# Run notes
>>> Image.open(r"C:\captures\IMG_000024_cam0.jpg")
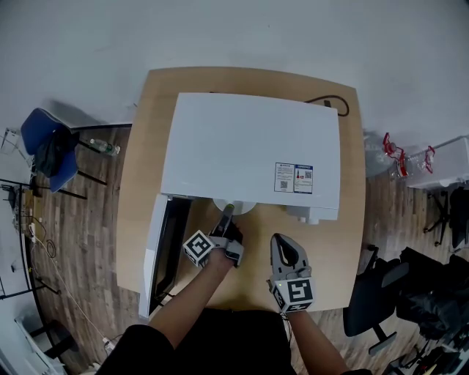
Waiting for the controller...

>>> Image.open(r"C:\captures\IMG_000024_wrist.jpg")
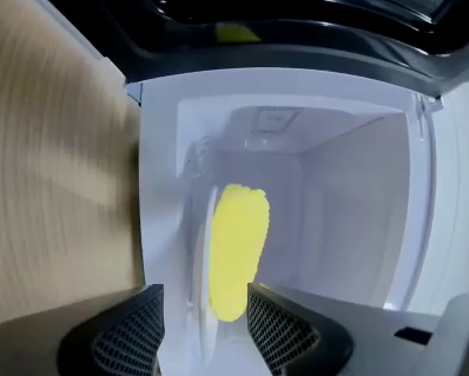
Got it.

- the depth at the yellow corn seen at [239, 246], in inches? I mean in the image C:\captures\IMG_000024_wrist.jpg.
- I'd estimate 4.5 inches.
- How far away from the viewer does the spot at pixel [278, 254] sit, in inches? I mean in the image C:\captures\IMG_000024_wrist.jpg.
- Estimated at 13.5 inches.
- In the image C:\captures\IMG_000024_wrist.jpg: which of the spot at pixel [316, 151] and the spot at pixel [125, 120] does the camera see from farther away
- The spot at pixel [316, 151] lies farther out.
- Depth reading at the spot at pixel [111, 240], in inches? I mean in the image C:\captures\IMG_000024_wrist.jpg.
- The depth is 3.8 inches.
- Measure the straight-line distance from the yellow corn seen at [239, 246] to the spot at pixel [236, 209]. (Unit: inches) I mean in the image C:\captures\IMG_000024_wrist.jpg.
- About 1.0 inches.
